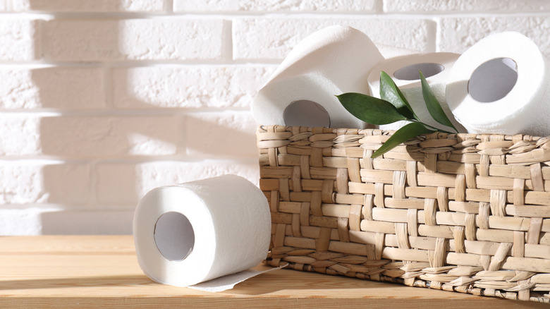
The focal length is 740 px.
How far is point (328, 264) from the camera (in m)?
0.796
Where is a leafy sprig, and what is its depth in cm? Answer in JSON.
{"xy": [395, 111], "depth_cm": 74.4}
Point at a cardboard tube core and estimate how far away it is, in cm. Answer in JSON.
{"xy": [493, 80], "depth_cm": 72.8}
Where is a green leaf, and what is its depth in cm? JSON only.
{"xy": [369, 108], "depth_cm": 74.7}
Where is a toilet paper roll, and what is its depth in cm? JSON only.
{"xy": [201, 230], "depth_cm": 73.9}
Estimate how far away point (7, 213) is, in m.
1.062
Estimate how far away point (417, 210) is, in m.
0.746
